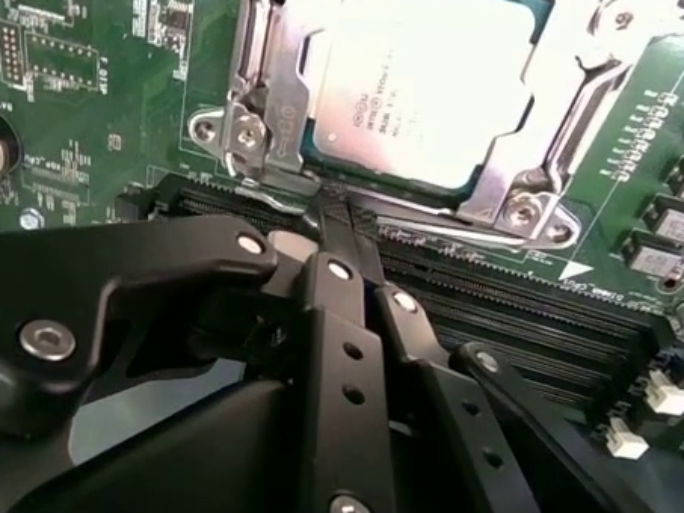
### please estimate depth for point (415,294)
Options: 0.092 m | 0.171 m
0.171 m

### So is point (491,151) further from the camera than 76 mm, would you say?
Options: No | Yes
Yes

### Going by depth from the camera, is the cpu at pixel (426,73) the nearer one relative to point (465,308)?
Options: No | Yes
Yes

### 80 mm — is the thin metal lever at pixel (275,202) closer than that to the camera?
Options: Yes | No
No

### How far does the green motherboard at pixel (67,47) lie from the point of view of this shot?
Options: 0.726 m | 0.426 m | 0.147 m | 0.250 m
0.147 m

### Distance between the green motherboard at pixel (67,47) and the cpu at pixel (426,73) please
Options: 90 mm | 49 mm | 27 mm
90 mm

